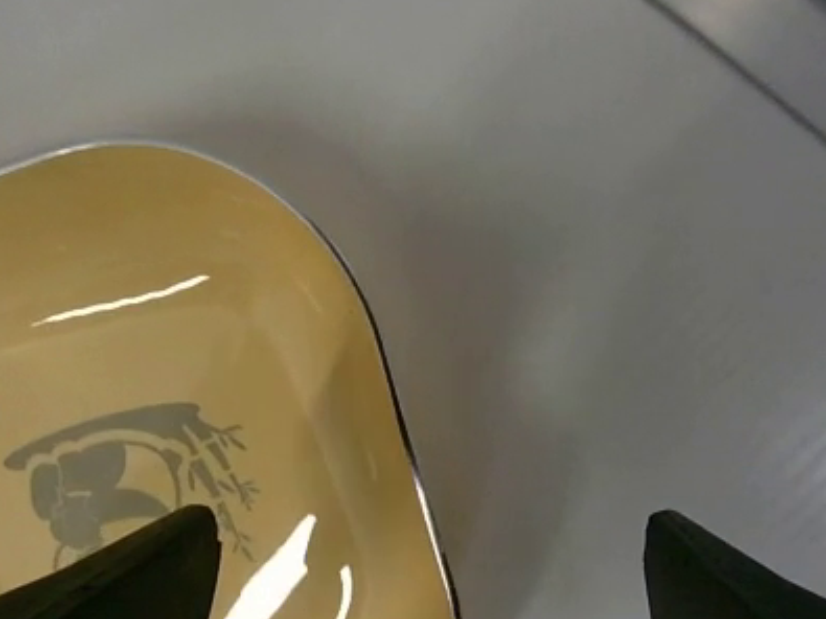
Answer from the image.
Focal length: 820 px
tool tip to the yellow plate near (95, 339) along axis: 0.05 meters
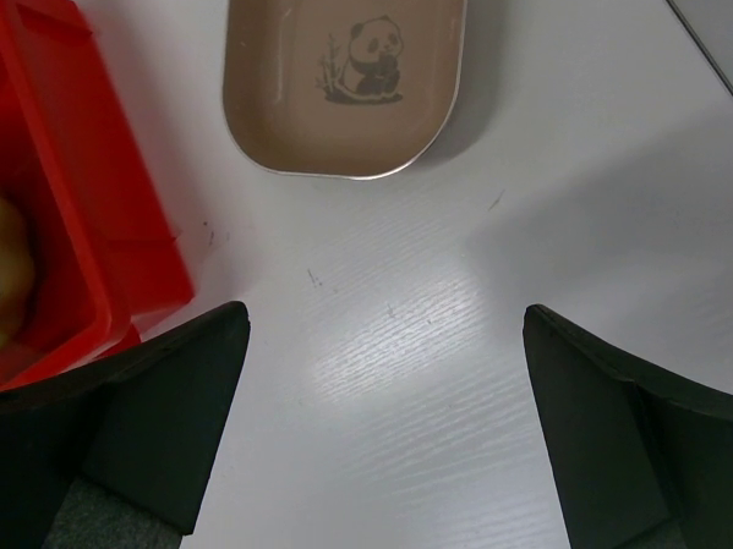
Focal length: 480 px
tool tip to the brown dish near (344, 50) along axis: 0.19 meters
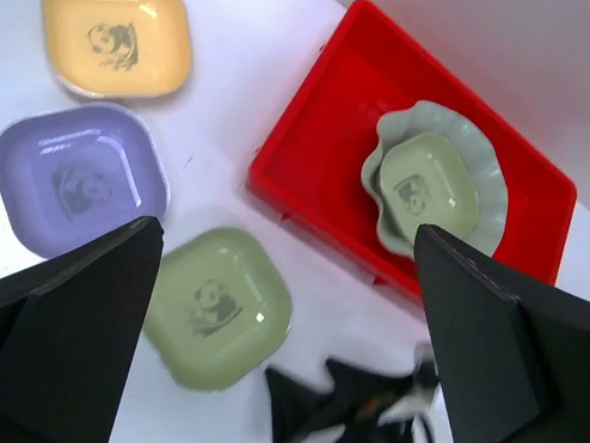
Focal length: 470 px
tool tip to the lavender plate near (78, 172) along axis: 0.21 meters
